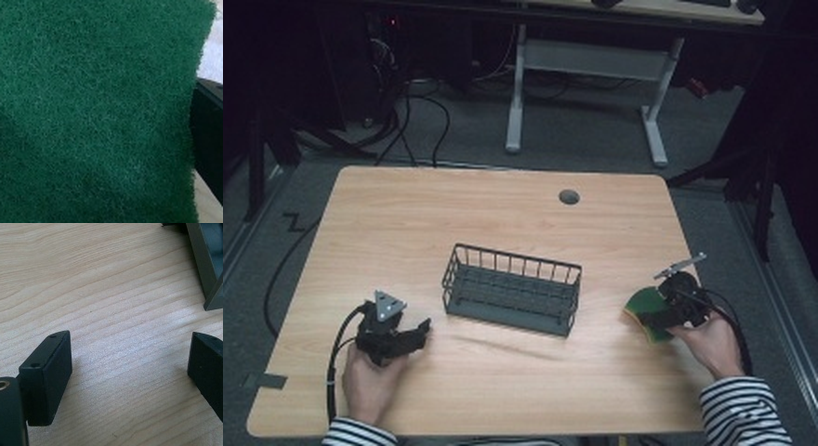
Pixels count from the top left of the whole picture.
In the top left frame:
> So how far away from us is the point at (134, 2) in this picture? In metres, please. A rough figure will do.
0.08 m
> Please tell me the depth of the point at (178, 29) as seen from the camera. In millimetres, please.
85 mm
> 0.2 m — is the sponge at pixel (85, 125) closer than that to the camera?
Yes
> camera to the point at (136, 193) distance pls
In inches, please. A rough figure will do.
3 in
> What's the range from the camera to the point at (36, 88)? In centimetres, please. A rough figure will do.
8 cm
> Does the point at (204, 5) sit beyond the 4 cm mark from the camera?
Yes
